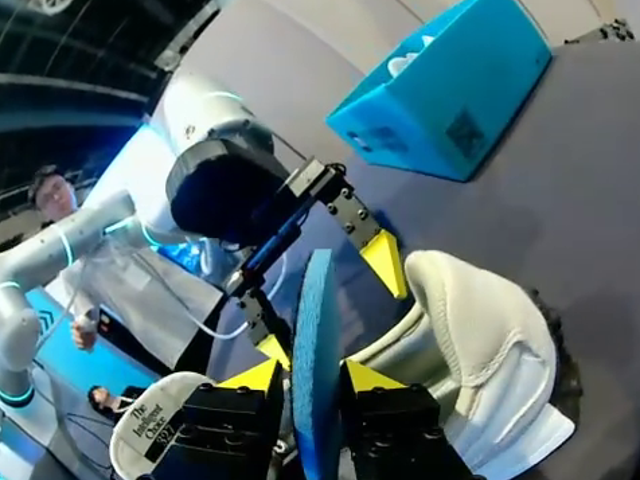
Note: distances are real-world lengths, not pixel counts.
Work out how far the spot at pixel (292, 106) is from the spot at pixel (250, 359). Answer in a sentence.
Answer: Measured in 3D, the distance from the spot at pixel (292, 106) to the spot at pixel (250, 359) is 1.58 m.
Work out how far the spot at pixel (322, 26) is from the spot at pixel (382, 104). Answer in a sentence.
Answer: Measured in 3D, the distance from the spot at pixel (322, 26) to the spot at pixel (382, 104) is 1.61 m.
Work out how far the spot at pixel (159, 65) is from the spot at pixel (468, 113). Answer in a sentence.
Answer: Measured in 3D, the distance from the spot at pixel (159, 65) to the spot at pixel (468, 113) is 6.13 m.
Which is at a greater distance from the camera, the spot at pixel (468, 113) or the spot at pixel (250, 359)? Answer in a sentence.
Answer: Between the spot at pixel (250, 359) and the spot at pixel (468, 113), the one that lies farther from the camera is the spot at pixel (250, 359).
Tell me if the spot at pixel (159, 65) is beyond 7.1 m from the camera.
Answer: no
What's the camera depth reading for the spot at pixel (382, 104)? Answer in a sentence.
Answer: The camera is separated from the spot at pixel (382, 104) by 0.28 m.
